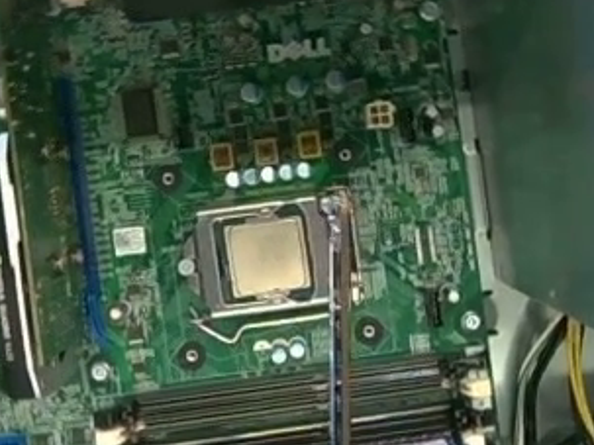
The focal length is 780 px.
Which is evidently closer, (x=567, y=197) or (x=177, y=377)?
(x=567, y=197)

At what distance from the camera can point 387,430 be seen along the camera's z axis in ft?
1.069

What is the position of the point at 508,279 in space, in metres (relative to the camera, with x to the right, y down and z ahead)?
(0.087, 0.023, 0.321)

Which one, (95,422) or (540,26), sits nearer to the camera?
(540,26)

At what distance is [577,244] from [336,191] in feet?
0.380

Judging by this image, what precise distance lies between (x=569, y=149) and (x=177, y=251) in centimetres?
16.7

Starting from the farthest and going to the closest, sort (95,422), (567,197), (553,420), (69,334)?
(553,420) > (95,422) > (69,334) > (567,197)

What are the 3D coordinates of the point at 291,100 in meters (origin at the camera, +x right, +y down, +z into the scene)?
(-0.002, -0.051, 0.324)

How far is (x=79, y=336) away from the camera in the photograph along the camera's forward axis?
29.9 cm

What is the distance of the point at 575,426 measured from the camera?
1.127 feet

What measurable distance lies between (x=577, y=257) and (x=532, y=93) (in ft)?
0.185

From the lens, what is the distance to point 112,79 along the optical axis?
32.3 cm

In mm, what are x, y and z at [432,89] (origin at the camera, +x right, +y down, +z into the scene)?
(57, -56, 325)

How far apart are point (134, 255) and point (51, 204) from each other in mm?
54

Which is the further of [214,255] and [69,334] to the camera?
[214,255]

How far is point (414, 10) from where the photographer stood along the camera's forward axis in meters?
0.323

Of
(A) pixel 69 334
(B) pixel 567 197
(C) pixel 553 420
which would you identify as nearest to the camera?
(B) pixel 567 197

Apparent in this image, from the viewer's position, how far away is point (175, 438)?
32.8 cm

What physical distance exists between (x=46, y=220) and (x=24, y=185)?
0.88 inches

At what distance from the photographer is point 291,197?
0.325 meters

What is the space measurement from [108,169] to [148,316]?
64mm

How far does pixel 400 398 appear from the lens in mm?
327

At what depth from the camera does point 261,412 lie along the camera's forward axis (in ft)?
1.077
